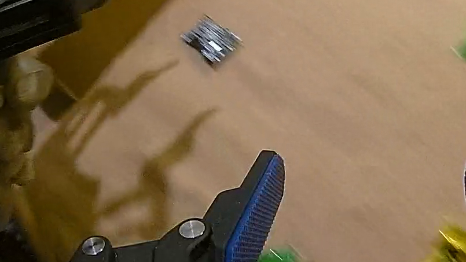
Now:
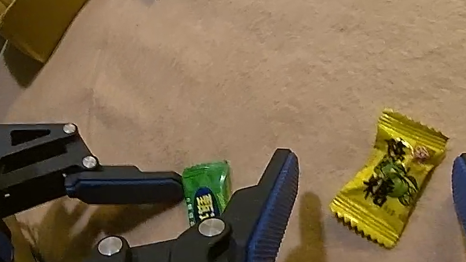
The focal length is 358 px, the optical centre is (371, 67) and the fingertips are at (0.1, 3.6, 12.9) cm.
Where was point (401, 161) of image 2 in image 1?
[456, 261]
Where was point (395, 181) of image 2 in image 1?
out of view
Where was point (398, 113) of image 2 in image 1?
[457, 225]
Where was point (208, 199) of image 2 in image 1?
out of view
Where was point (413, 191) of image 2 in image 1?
out of view
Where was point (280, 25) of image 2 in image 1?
[348, 127]
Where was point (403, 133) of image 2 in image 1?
[460, 241]
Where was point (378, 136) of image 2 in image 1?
[441, 242]
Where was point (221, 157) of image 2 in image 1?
[294, 246]
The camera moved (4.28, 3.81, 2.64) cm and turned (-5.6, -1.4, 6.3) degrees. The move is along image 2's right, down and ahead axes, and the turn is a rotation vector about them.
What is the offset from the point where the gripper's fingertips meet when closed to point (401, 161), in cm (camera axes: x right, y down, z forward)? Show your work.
Match in image 1: (456, 261)
Lens distortion: too large to triangulate
Depth by eye ≈ 12.7 cm
Right of the camera = (x − centre x) × depth / focal length = (401 − 371) × 12.7 / 358 = 1.1 cm
Down from the camera = (y − centre y) × depth / focal length = (161 − 67) × 12.7 / 358 = 3.3 cm
Offset = (right, down, depth) − fingertips = (1.1, 3.3, 12.7) − (0.1, 3.6, 12.9) = (1.0, -0.3, -0.2) cm
Between the fingers? yes
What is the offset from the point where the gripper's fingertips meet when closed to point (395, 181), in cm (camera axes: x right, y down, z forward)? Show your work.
Match in image 1: out of view, so can't triangulate
Depth by eye ≈ 12.4 cm
Right of the camera ≈ 0.9 cm
Down from the camera ≈ 4.1 cm
Offset = (right, down, depth) − fingertips = (0.9, 4.1, 12.4) − (0.1, 3.6, 12.9) = (0.8, 0.5, -0.5) cm
Between the fingers? yes
